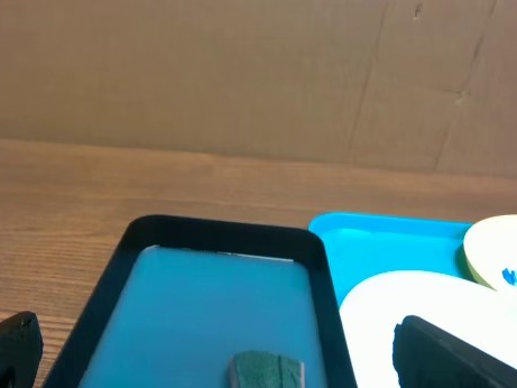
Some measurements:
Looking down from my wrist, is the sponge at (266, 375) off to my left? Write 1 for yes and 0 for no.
0
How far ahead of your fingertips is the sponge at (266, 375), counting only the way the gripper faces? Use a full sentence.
The sponge at (266, 375) lies ahead of the gripper tips, along the gripper axis, by 0.090m.
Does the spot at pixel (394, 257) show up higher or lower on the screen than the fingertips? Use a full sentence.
In the picture, the spot at pixel (394, 257) appears higher than the fingertips.
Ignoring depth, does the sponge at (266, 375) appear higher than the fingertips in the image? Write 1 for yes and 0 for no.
0.
